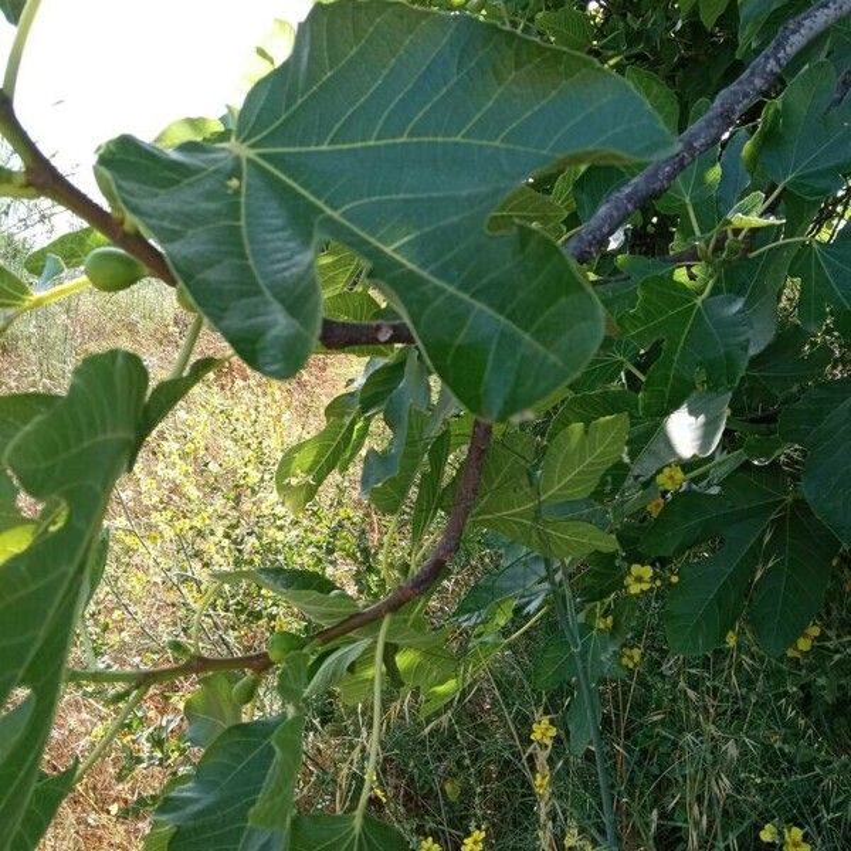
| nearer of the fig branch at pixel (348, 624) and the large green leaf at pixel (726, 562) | the fig branch |
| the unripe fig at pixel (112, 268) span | 1.0 in |
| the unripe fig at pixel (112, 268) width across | 0.7 in |
